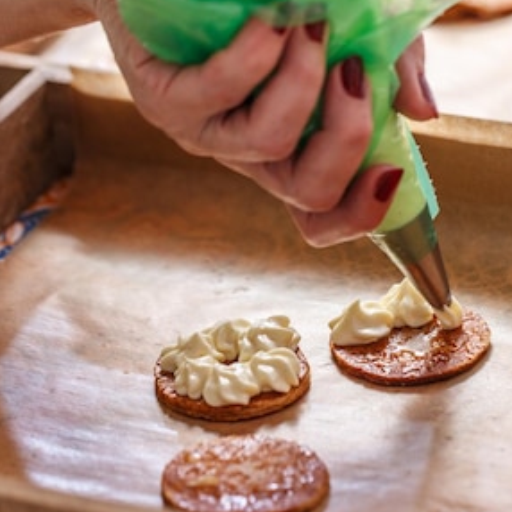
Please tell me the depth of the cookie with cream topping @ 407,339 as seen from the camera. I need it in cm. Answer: 92.8
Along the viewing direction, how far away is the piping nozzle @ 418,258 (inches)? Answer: 34.8
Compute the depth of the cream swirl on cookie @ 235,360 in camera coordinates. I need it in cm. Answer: 92.0
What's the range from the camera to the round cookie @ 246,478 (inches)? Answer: 33.2
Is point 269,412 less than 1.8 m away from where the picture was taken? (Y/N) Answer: Y.
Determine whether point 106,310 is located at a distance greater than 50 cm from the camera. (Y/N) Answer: Y.
